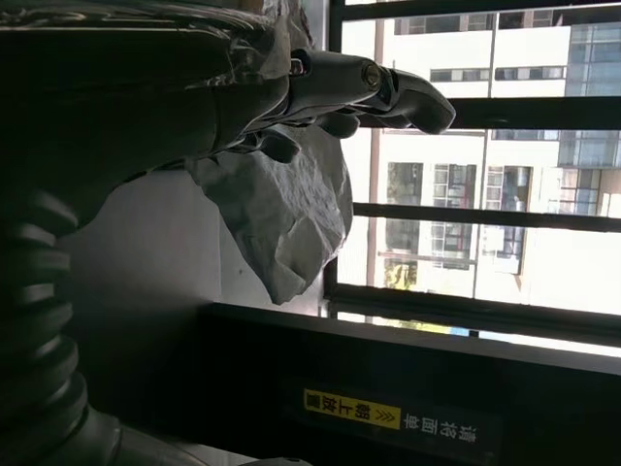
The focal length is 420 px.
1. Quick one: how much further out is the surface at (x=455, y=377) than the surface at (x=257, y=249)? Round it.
About 3 in
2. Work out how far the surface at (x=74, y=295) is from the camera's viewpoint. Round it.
About 12 in
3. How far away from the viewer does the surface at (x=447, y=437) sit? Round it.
About 14 in
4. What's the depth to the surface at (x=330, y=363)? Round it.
About 15 in
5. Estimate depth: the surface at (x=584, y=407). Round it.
About 12 in
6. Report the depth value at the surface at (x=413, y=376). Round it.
About 14 in
